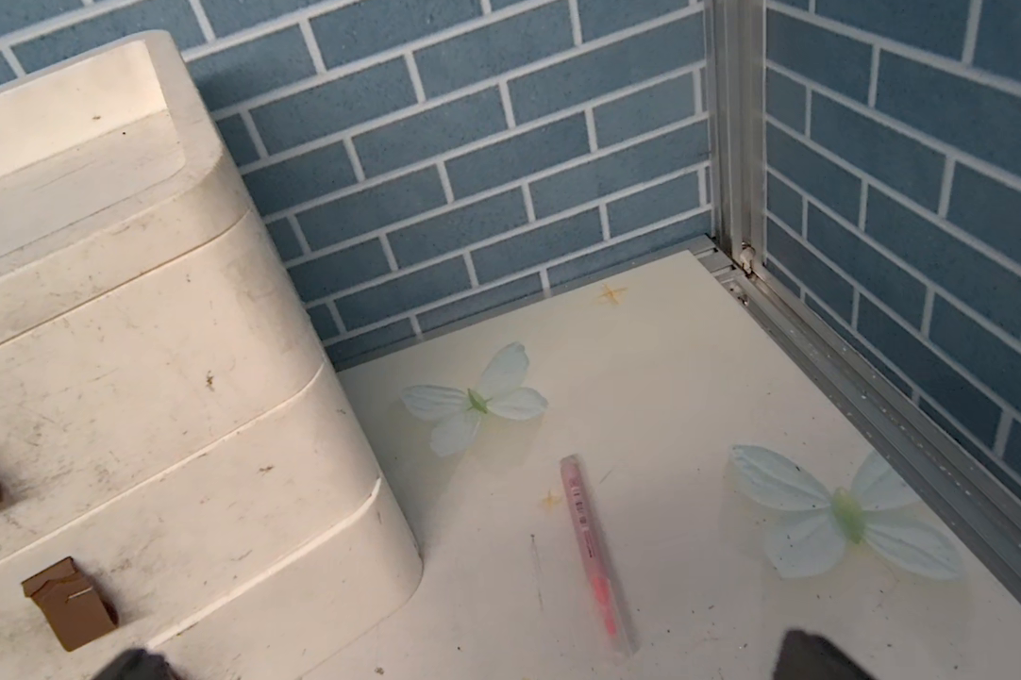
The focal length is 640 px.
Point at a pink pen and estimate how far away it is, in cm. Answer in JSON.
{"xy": [570, 464], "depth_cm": 40.7}
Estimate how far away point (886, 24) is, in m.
0.364
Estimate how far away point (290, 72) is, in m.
0.459
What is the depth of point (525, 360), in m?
0.501
